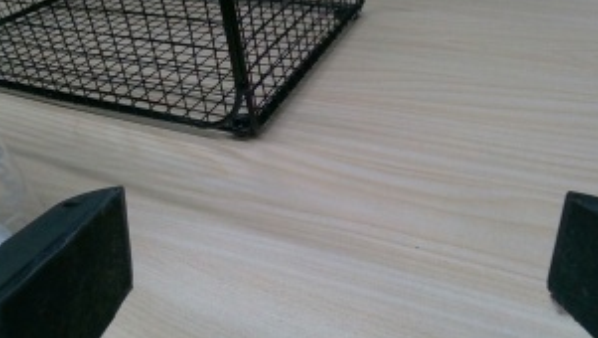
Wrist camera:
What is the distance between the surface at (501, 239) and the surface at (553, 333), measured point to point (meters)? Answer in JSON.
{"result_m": 0.043}
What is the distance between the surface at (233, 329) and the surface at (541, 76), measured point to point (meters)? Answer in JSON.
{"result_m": 0.254}
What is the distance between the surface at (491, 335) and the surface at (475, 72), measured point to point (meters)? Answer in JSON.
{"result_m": 0.195}
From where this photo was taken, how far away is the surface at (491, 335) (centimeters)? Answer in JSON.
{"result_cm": 15.3}
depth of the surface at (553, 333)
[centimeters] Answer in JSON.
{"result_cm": 15.2}
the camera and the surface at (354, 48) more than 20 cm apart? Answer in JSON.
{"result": true}
